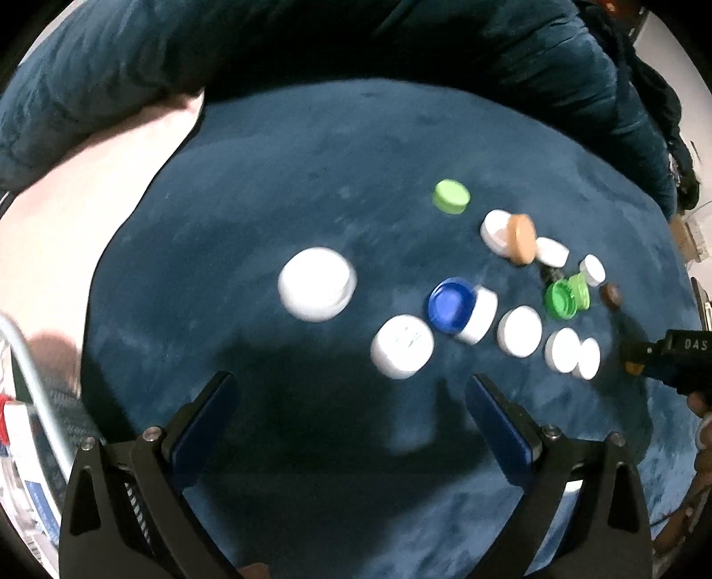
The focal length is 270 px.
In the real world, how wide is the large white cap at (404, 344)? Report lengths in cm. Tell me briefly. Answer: Something like 3.5 cm.
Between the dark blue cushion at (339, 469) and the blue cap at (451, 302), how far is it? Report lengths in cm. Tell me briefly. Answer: Somewhere around 11.3 cm.
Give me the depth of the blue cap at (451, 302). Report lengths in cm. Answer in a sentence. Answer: I'd estimate 15.6 cm.
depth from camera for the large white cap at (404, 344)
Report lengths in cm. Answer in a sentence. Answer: I'd say 13.7 cm.
